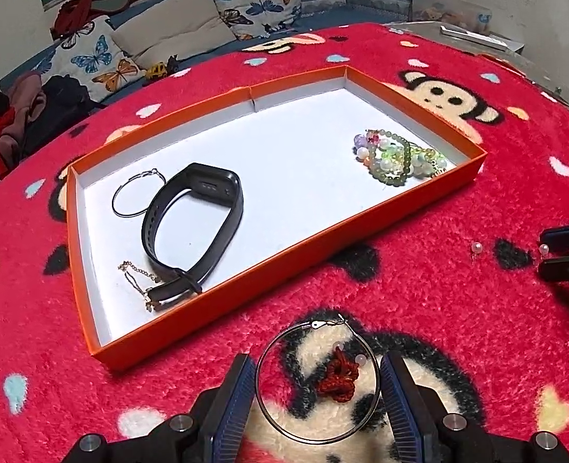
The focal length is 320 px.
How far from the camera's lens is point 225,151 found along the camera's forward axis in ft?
0.878

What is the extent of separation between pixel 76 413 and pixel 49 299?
0.305 feet

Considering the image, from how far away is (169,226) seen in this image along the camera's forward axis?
8.55 inches

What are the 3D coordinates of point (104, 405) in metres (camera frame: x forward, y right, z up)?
(0.142, -0.105, -0.092)

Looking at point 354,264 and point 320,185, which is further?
point 320,185

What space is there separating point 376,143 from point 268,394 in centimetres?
20.5

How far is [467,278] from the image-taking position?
0.176 m

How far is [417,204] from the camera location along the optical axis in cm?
20.5

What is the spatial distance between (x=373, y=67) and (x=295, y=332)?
0.361 metres

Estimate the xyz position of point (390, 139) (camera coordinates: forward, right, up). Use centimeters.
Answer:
(25.7, 8.7, 8.0)

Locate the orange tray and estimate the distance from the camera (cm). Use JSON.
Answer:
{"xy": [286, 273], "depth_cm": 17.6}

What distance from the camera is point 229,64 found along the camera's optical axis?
414 millimetres

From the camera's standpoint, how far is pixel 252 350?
0.521 ft

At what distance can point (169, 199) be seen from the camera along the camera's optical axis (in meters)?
0.226

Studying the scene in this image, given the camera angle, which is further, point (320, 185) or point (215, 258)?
point (320, 185)

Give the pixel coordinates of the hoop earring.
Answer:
(318,381)

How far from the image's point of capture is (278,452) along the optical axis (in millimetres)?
124

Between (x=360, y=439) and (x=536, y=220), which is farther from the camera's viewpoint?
(x=536, y=220)

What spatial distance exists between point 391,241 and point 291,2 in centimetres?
209.2
